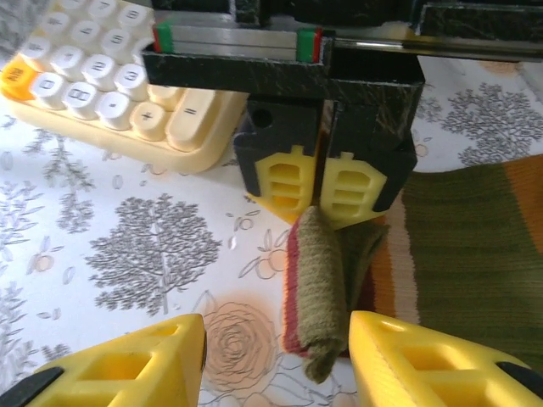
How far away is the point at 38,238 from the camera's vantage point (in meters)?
0.164

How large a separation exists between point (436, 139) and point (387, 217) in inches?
2.36

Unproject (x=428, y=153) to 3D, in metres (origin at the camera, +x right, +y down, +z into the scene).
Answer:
(0.086, -0.027, 0.183)

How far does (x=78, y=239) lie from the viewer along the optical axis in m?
0.165

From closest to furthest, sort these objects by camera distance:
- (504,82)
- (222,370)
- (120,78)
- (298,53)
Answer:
(298,53) < (222,370) < (120,78) < (504,82)

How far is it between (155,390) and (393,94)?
0.078 meters

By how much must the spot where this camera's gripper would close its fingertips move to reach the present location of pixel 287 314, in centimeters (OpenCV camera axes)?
(0.4, 0.7, 3.3)

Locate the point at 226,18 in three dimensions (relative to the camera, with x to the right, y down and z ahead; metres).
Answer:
(-0.011, -0.043, 0.076)

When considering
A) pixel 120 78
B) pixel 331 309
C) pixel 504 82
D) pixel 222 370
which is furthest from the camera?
pixel 504 82

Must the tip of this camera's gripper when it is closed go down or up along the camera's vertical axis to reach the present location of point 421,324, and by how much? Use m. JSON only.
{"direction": "down", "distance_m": 0.018}

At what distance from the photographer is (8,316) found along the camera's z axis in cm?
15.2

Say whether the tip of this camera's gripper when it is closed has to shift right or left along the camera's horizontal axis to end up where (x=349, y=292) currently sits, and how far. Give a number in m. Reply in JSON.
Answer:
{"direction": "right", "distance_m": 0.031}

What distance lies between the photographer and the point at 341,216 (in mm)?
131

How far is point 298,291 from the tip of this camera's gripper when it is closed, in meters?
0.030

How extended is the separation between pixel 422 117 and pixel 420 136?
13mm

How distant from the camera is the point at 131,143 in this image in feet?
0.533

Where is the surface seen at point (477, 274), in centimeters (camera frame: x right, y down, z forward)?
(9.6, 3.3, 15.5)

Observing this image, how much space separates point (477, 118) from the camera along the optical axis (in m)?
0.192

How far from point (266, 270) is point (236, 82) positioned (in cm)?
10.1

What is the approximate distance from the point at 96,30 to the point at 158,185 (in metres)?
0.092

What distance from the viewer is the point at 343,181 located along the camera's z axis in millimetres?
110

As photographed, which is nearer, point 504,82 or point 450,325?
point 450,325

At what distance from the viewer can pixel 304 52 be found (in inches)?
2.94

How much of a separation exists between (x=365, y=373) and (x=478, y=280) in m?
0.104

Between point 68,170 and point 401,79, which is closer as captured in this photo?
point 401,79

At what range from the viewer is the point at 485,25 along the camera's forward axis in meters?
0.066

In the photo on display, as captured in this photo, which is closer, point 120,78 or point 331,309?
point 331,309
